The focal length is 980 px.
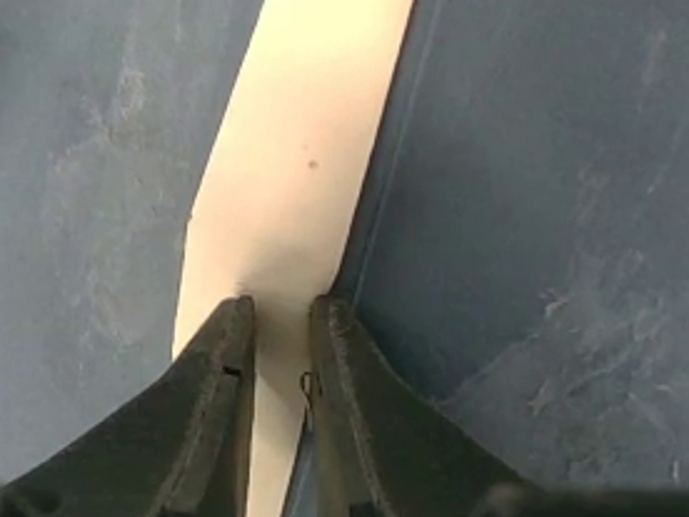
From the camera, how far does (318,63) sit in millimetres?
140

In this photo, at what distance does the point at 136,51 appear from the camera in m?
0.151

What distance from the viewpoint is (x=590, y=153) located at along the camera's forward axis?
0.132 metres

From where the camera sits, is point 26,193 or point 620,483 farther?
point 26,193

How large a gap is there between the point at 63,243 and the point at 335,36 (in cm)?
6.3

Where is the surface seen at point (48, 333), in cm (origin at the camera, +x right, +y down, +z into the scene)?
(-5.3, 1.3, 17.5)

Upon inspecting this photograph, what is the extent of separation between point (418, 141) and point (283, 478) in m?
0.062

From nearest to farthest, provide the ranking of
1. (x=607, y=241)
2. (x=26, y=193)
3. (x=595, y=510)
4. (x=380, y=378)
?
1. (x=595, y=510)
2. (x=380, y=378)
3. (x=607, y=241)
4. (x=26, y=193)

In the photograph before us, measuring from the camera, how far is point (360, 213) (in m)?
0.145

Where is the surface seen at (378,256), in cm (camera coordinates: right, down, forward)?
(0.5, -0.1, 14.6)

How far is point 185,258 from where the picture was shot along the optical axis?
0.159 metres

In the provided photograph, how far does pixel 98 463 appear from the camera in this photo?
0.086 metres

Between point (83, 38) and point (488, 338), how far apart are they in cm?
7.9

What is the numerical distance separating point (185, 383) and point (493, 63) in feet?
0.197

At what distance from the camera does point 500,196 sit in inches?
5.42

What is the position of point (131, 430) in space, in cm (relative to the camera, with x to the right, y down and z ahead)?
(-2.0, 1.6, 9.4)

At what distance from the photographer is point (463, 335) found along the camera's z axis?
0.145 meters

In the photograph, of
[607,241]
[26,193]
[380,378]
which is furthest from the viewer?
[26,193]

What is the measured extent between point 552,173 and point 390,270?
2.8 cm

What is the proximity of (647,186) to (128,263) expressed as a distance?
83 mm

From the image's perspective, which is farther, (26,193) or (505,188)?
(26,193)

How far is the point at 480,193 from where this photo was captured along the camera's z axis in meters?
0.139
